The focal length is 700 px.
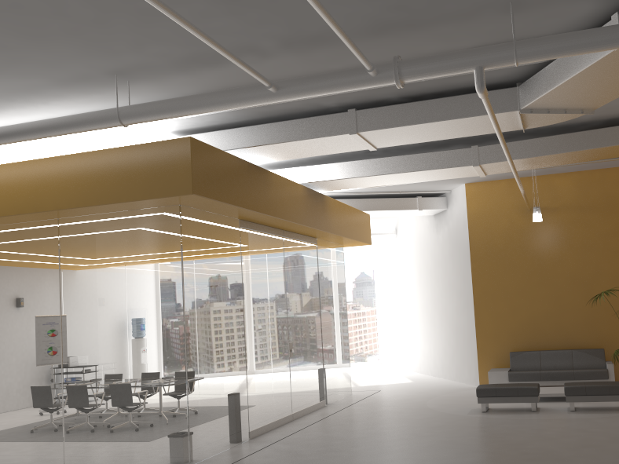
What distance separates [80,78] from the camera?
25.6 ft

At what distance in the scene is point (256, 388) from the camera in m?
10.6

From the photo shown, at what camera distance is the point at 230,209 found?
31.5 feet

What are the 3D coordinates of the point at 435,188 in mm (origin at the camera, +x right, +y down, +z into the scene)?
(2903, -993, 15941)

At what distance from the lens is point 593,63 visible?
6.83m

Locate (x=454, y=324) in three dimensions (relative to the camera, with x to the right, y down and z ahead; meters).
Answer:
(3.43, 2.19, 16.28)

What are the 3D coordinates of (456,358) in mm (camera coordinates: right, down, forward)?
(3466, 2992, 16242)

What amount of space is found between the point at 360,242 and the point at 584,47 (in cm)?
926

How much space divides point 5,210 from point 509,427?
24.7 ft

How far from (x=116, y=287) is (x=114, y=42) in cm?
354

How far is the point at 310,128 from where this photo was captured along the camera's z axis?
931cm

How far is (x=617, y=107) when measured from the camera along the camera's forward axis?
9.89 meters

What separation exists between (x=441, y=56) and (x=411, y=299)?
13.6 meters

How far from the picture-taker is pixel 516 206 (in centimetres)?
1501

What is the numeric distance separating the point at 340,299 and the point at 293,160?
3847 mm

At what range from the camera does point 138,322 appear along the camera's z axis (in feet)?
29.7

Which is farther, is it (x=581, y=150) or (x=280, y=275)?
(x=280, y=275)

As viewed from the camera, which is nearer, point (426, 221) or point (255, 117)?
point (255, 117)

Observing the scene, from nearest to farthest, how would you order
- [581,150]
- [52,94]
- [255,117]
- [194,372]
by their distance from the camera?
[52,94] < [194,372] < [255,117] < [581,150]

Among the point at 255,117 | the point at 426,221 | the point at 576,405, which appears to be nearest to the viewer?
the point at 255,117

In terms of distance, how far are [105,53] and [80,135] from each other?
3222mm

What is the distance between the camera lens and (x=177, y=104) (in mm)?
7436

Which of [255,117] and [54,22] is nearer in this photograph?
[54,22]
